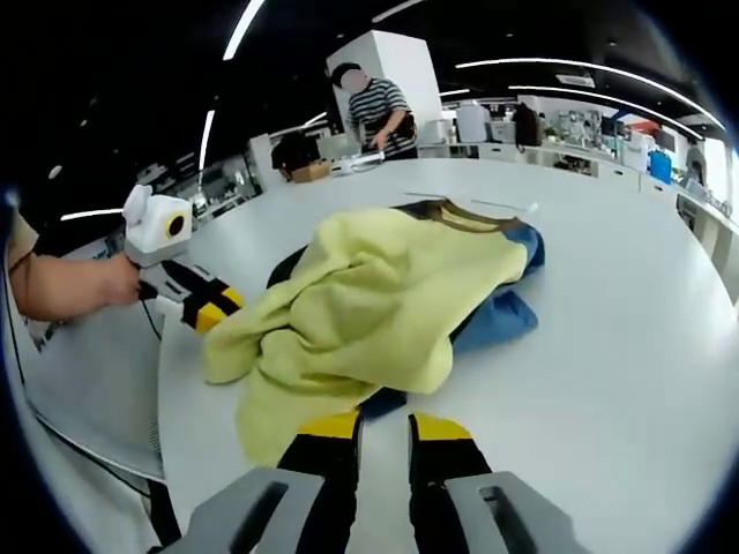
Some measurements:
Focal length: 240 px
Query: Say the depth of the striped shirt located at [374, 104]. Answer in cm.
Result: I'd say 124.9 cm.
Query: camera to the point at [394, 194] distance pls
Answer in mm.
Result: Close to 539 mm.
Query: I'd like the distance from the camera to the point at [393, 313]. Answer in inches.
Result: 5.5 in.
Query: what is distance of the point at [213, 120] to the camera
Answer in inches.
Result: Around 122.0 in.
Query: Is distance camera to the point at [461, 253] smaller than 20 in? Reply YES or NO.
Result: YES
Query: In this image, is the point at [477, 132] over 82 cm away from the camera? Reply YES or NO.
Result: YES
